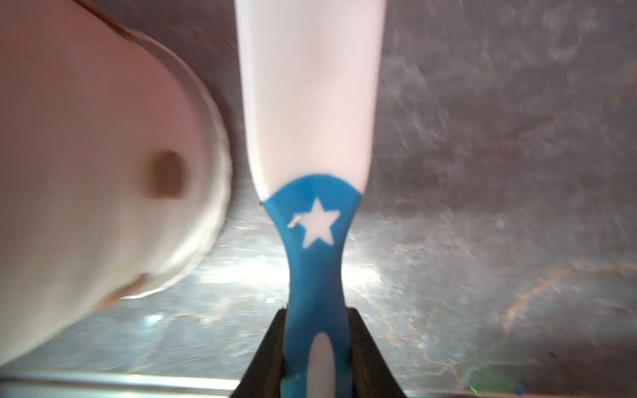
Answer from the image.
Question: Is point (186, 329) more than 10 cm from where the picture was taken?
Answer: Yes

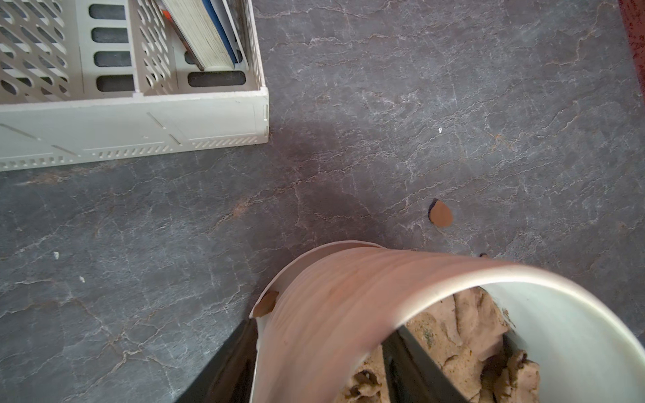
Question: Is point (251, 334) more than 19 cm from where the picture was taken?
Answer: No

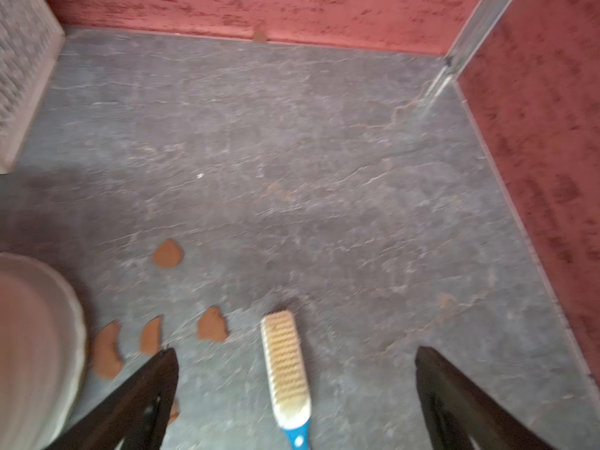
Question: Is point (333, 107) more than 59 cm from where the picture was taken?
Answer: No

